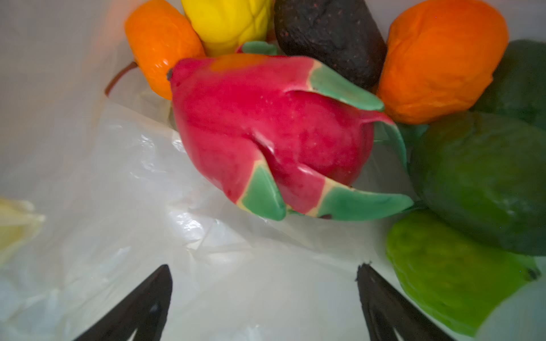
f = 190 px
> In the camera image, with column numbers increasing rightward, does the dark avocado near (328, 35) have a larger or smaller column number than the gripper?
larger
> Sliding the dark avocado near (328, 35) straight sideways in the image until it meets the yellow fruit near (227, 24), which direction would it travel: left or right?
left
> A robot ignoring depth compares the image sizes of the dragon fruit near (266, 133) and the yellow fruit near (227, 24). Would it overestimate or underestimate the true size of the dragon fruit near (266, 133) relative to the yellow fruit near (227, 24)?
overestimate
